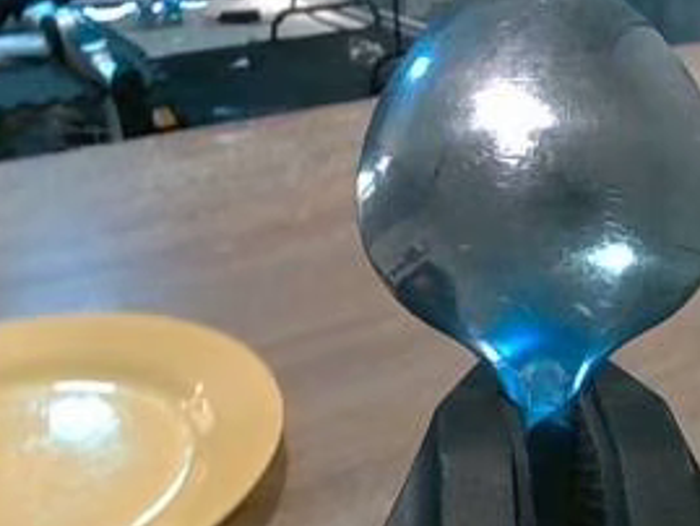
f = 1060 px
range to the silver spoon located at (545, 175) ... 0.11 m.
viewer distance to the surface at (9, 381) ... 0.48 m.
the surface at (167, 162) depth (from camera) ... 0.79 m.
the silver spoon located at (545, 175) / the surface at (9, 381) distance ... 0.41 m.
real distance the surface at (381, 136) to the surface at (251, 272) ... 0.47 m.
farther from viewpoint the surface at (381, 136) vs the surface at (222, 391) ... The surface at (222, 391).
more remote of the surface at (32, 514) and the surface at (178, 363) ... The surface at (178, 363).
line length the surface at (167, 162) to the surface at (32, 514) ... 0.43 m.
